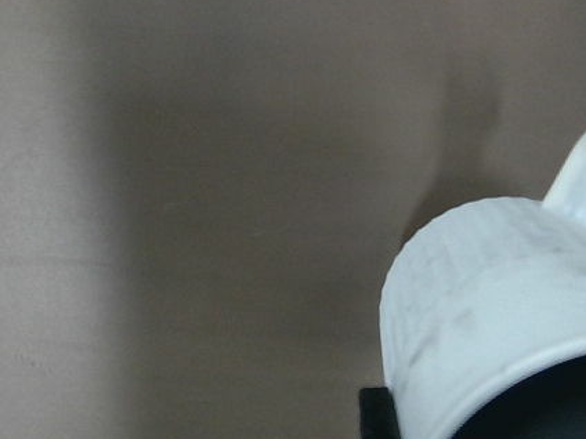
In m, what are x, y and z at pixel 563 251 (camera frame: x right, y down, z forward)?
(0.069, 0.008, 0.160)

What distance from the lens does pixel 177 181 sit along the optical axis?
22.8cm

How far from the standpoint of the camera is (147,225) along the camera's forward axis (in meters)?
0.234

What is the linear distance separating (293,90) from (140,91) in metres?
0.051

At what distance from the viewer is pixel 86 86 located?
0.219m

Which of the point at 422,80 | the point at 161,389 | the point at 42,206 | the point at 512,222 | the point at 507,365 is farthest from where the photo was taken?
the point at 161,389

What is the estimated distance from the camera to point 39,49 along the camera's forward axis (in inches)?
8.52

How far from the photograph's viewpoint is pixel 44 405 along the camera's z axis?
0.851ft

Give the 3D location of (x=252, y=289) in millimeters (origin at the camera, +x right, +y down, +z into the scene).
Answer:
(-15, 26, 239)

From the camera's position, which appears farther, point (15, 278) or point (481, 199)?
point (15, 278)

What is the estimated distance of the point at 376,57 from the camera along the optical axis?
210 mm

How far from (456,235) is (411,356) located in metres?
0.050

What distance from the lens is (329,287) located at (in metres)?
0.237

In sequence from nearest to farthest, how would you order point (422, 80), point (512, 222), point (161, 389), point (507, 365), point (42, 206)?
point (507, 365), point (512, 222), point (422, 80), point (42, 206), point (161, 389)

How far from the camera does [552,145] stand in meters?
0.216

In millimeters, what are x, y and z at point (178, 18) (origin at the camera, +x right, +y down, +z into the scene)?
(-36, -64, 211)

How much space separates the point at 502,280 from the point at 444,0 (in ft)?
0.329

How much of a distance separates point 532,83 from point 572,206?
0.141ft

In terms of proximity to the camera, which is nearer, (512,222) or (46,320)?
(512,222)

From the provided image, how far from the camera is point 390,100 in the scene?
0.703ft

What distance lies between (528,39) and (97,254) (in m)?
0.166

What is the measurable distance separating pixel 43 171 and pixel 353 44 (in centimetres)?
11.4

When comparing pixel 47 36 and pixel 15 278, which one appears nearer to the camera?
pixel 47 36
